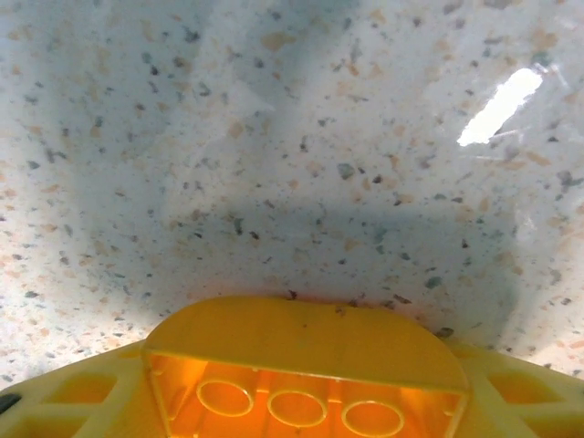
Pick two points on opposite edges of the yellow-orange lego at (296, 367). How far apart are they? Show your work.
Physical size ~ 9.7 cm
Endpoints: (65, 367), (540, 367)
Size in pixels = 540 - 65 = 475 px
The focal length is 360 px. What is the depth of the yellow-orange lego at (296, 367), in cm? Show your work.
Distance from the camera = focal length * physical size / size in pixels = 360 * 9.7 / 475 = 7.4 cm
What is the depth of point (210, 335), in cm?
7.4
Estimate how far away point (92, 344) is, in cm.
11.1
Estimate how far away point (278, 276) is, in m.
0.087
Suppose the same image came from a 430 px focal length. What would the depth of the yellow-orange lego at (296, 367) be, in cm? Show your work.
Distance from the camera = focal length * physical size / size in pixels = 430 * 9.7 / 475 = 8.8 cm
